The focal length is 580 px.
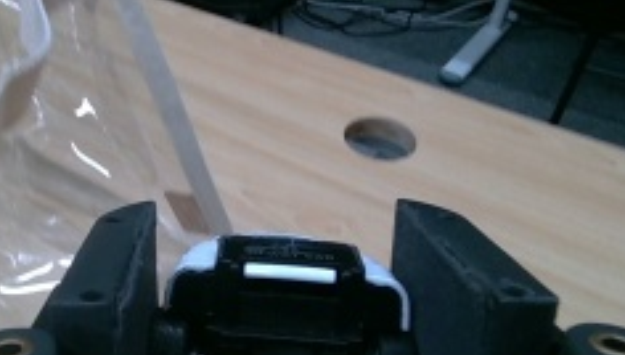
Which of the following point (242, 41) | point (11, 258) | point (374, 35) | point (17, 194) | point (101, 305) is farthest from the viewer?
point (374, 35)

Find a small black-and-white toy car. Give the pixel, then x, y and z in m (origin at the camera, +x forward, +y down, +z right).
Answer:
(274,335), at (0.084, 0.023, -0.006)

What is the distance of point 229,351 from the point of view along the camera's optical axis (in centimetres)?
8.3

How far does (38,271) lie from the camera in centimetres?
28.7

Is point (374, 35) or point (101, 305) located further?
point (374, 35)

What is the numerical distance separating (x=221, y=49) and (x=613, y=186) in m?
0.30

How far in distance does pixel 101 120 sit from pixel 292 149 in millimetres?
134

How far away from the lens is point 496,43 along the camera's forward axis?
1.78 m

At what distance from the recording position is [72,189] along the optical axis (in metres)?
0.33

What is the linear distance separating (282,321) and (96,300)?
0.097ft

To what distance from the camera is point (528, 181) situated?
38.5 cm

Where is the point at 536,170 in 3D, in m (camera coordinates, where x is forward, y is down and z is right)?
(0.395, -0.004, 0.141)

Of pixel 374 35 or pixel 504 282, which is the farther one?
pixel 374 35

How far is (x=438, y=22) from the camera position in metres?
1.88

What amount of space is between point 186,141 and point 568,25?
188.8 centimetres

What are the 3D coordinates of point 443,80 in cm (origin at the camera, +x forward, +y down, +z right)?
(162.1, -25.6, 34.2)

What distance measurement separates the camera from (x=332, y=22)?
1829 millimetres

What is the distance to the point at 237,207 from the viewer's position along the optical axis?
0.34 metres
